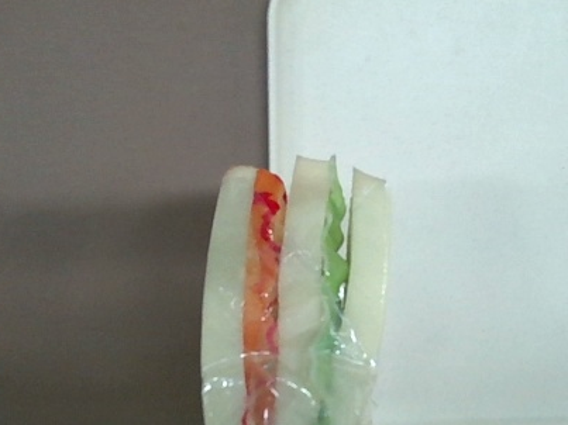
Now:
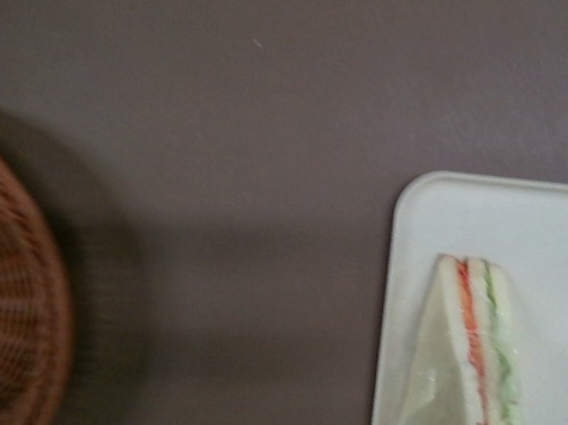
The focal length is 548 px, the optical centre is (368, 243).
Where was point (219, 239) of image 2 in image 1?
[6, 83]
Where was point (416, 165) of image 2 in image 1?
out of view
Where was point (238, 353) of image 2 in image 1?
[66, 255]
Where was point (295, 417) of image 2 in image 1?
[162, 339]
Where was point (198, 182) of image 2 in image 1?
out of view
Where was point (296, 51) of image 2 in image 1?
out of view
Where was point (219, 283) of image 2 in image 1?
[18, 151]
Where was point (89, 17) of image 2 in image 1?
out of view
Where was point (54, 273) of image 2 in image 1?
out of view
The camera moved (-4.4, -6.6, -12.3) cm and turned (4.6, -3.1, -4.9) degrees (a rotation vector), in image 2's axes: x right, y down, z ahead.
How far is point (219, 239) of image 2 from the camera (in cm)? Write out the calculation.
In image 1: (6, 83)
Lens distortion: small
Without the rotation = (6, 83) rotated by (-4.6, 3.1, 4.9) degrees = (66, 107)
Parallax in x = 66 - 219 = -153 px
Pixels from centre = 66 - 368 = -302 px
Depth = (focal length * move right - pixels from centre * move ahead) / parallax = (548 * (-4.4) - (-302) * (-12.3)) / (-153) = (-2411.2 - 3714.6) / (-153) = -6125.8 / (-153) = 40.0 cm
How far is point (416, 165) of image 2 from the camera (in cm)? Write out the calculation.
In image 1: out of view, so can't triangulate
Estimated depth ≈ 39.1 cm
